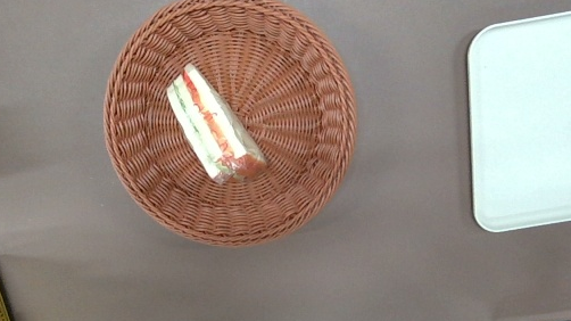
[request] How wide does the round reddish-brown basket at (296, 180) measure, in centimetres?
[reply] Approximately 28.8 centimetres
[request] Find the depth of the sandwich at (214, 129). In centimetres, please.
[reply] Approximately 46.5 centimetres
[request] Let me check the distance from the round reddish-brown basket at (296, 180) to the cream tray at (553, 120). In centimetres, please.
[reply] Approximately 33.6 centimetres
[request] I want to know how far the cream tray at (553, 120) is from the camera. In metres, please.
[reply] Approximately 0.558 metres
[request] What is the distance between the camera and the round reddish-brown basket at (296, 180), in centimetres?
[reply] Approximately 56.8 centimetres
